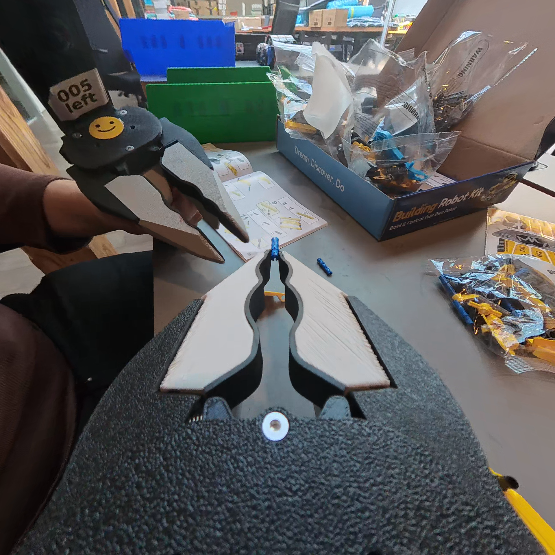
**Quick one: depth of the surface at column 420, row 21? Roughly is fine.**
16 in

**How long would a straight line from the surface at column 54, row 95 to the surface at column 417, row 205 be? Roughly is fine.**
13 in

**Work out how far the surface at column 387, row 290 is from the camera's viewpoint. Roughly is fine.**
9 in

**Camera-to-surface at column 54, row 95 range? Roughly is fine.**
6 in

